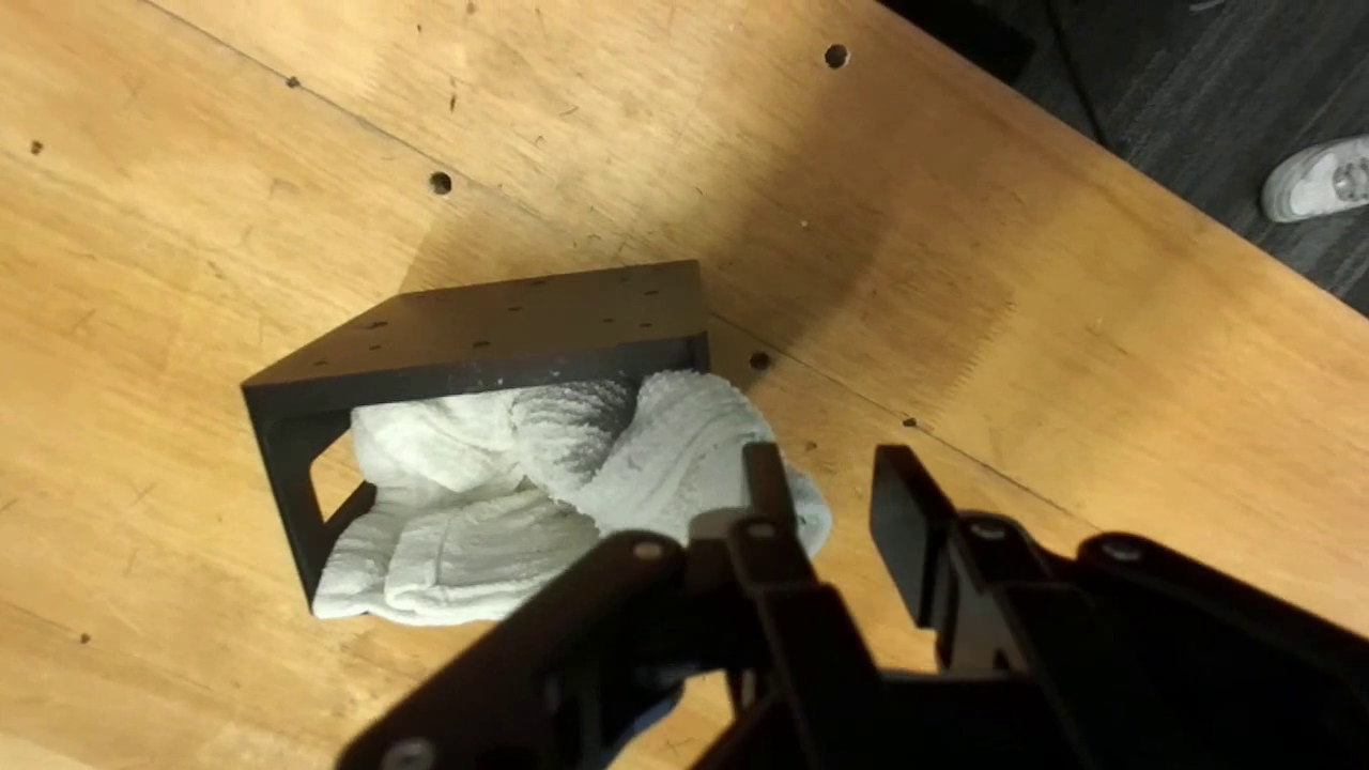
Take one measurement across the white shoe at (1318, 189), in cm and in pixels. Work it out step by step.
Actual size ≈ 10.0 cm
Opposite edges: (1309, 148), (1324, 215)
Size in the image = √((1324 - 1309)² + (215 - 148)²) = 69 px
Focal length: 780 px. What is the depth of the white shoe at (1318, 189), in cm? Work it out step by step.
Distance from the camera = focal length × actual size / size in the image = 780 × 10.0 / 69 = 113.0 cm
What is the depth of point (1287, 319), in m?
0.352
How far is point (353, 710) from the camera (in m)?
0.416
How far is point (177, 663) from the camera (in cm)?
40.6
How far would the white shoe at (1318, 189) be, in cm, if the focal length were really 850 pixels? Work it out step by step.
Distance from the camera = focal length × actual size / size in the image = 850 × 10.0 / 69 = 123.2 cm
